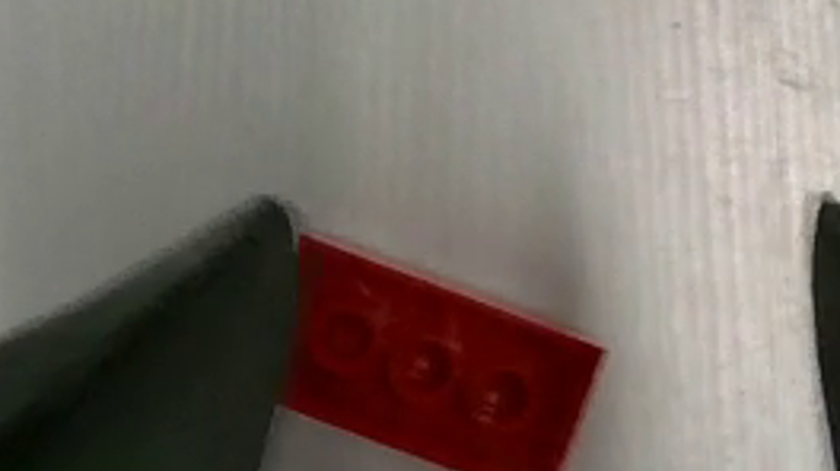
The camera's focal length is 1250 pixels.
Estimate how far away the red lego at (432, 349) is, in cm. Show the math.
True span ≈ 3.1 cm
Edges: (396, 446), (455, 292)
Apparent span = √((455 − 396)² + (446 − 292)²) = 165 px
Distance = focal length × true span / apparent span = 1250 × 3.1 / 165 = 23.5 cm
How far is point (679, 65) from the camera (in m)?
0.268
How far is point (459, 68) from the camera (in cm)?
26.5
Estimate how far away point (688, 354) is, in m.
0.262
